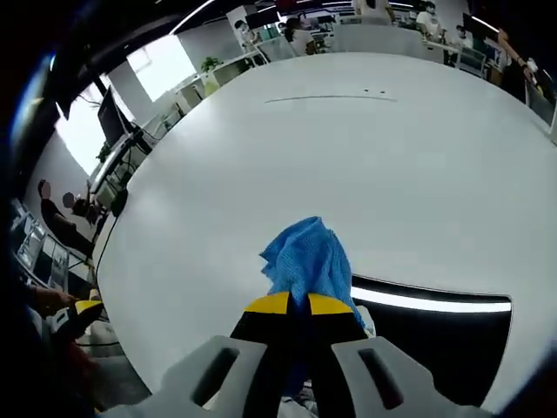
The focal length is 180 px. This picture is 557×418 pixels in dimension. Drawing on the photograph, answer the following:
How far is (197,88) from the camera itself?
3310mm

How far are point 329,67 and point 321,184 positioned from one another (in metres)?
0.561

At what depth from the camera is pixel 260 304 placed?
89mm

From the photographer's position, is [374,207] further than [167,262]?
No

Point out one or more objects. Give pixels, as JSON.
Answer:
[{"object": "mirror", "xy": [434, 336]}]

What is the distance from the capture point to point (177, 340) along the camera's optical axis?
0.459 ft

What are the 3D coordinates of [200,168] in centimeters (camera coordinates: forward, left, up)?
(30.2, 15.9, 8.0)

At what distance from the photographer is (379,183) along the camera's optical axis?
178 mm

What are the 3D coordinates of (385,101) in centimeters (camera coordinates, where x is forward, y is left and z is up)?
(27.2, -19.1, 21.6)

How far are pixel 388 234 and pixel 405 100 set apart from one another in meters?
0.306

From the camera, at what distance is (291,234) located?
0.127 metres

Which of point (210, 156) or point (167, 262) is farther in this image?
point (210, 156)

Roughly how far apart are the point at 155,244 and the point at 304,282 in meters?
0.255

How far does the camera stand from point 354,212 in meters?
0.169

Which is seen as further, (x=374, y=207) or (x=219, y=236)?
(x=219, y=236)

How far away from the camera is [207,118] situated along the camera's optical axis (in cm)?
47.6

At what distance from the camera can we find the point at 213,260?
185 millimetres

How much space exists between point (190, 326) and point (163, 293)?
0.221 ft
